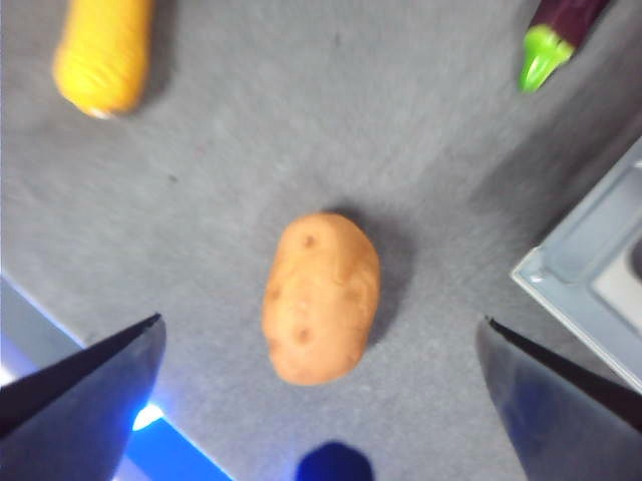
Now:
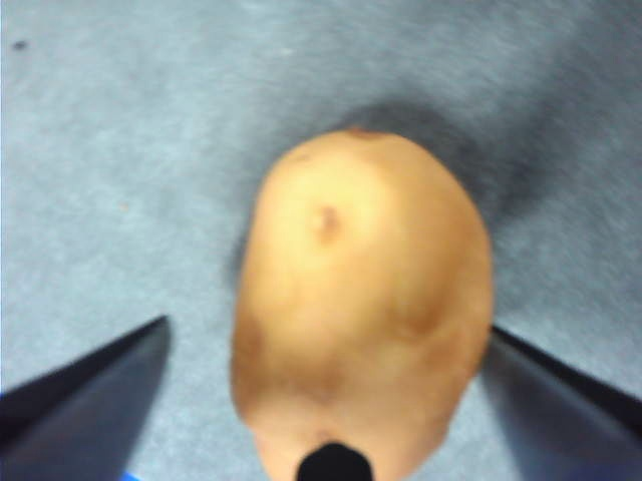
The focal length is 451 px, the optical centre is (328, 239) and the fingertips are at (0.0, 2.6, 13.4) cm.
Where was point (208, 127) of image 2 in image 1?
[256, 216]
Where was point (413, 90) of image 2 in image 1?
[350, 202]
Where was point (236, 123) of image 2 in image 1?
[269, 215]
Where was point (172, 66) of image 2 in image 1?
[242, 190]
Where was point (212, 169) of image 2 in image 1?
[255, 236]
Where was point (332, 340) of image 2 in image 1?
[307, 284]
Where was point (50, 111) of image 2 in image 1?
[181, 207]
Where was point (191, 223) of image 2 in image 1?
[242, 263]
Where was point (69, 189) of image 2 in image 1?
[181, 244]
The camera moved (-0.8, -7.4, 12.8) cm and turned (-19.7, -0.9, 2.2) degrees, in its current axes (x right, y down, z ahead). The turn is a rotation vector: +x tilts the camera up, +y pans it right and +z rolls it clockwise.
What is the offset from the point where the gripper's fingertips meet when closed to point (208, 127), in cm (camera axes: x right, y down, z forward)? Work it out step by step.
In image 1: (256, 216)
Lens distortion: small
Without the rotation = (256, 216) rotated by (19.7, 0.9, -2.2) degrees = (254, 54)
Shift in y = 54 - 127 = -73 px
Pixels from centre = 54 - 239 = -185 px
Depth = (focal length * move down - pixels from centre * move ahead) / shift = (451 * (-7.4) - (-185) * 12.8) / (-73) = (-3337.4 - (-2368)) / (-73) = -969.4 / (-73) = 13.3 cm
Right of the camera = (x - centre x) * depth / focal length = (208 - 328) * 13.3 / 451 = -3.5 cm
Down from the camera = (y - centre y) * depth / focal length = (127 - 239) * 13.3 / 451 = -3.3 cm
Offset = (right, down, depth) - fingertips = (-3.5, -3.3, 13.3) - (0.0, 2.6, 13.4) = (-3.5, -5.9, -0.1) cm
Is that point where the fingertips would close? no
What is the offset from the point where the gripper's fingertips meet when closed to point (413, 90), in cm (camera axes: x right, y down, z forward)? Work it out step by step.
In image 1: (350, 202)
Lens distortion: small
Without the rotation = (350, 202) rotated by (19.7, 0.9, -2.2) degrees = (355, 33)
Shift in x = 355 - 413 = -58 px
Pixels from centre = 355 - 328 = 27 px
Depth = (focal length * move right - pixels from centre * move ahead) / shift = (451 * (-0.8) - 27 * 12.8) / (-58) = (-360.8 - 345.6) / (-58) = -706.4 / (-58) = 12.2 cm
Right of the camera = (x - centre x) * depth / focal length = (413 - 328) * 12.2 / 451 = 2.3 cm
Down from the camera = (y - centre y) * depth / focal length = (90 - 239) * 12.2 / 451 = -4.0 cm
Offset = (right, down, depth) - fingertips = (2.3, -4.0, 12.2) - (0.0, 2.6, 13.4) = (2.3, -6.6, -1.2) cm
Is that point where the fingertips would close? no
